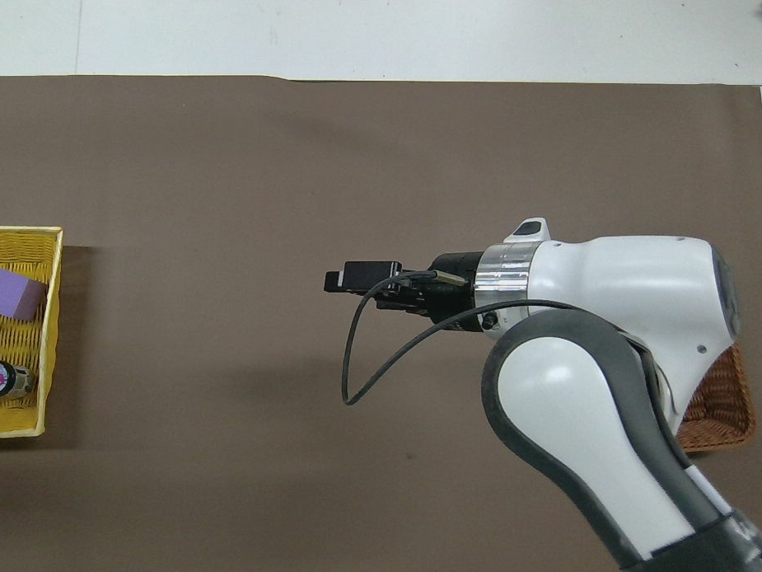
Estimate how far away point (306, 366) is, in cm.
86.3
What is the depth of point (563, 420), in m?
0.34
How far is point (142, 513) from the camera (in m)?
0.83
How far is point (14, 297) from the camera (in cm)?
79.6
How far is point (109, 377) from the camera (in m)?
0.86
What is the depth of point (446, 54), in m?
0.94
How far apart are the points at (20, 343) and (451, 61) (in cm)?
82.1
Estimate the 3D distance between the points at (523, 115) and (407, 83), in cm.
19.8
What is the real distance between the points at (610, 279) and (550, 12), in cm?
74.7
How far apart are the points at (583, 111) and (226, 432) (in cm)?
77.1
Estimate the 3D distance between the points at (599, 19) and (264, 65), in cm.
57.6
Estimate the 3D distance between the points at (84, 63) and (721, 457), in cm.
117.0
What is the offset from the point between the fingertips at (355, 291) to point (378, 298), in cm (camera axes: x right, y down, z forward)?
1.8, 0.8, -7.5
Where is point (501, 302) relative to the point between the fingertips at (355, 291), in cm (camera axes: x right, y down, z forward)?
11.0, 1.1, -16.4
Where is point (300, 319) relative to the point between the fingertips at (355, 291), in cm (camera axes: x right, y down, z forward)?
-6.8, 4.1, 24.0
